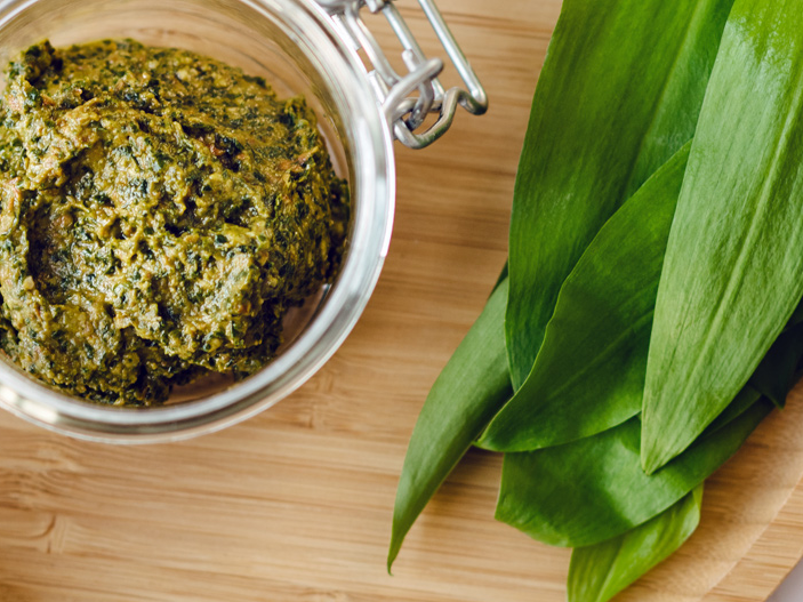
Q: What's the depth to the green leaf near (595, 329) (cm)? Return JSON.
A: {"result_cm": 22.7}
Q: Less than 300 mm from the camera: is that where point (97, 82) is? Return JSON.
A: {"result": true}
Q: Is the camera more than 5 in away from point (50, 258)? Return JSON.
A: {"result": true}
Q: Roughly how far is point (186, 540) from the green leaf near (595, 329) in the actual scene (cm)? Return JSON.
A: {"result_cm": 9.8}
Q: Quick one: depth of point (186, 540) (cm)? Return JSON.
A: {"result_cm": 25.5}
